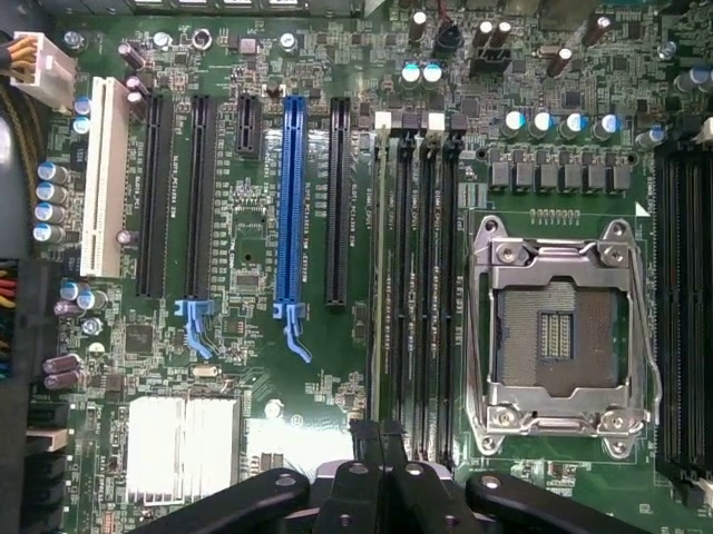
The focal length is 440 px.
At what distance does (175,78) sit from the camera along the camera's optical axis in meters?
0.201

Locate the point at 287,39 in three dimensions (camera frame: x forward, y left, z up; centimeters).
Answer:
(20.0, 3.1, 10.7)

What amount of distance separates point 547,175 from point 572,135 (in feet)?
0.074

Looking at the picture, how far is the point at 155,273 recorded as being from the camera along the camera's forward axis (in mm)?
194

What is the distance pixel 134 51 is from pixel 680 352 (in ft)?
0.900

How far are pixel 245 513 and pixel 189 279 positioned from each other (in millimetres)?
128

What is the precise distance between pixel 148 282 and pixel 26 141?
0.084 metres

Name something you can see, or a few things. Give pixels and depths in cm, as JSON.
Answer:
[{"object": "ram", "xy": [379, 278], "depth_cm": 19.3}, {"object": "CPU socket", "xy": [555, 333], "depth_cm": 18.9}]

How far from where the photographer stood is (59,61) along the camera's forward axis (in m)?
0.189

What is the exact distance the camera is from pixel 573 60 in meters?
0.196

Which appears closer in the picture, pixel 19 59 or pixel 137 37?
pixel 19 59

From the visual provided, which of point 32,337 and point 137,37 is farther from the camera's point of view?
point 137,37

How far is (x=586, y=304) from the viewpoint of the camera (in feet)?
0.618

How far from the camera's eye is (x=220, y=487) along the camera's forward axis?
0.183 metres

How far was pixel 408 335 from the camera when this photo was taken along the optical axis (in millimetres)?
190

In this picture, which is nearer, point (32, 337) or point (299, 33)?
point (32, 337)

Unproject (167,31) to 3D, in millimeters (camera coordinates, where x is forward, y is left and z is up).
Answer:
(203, 88, 113)

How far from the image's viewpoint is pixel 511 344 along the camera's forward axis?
188mm
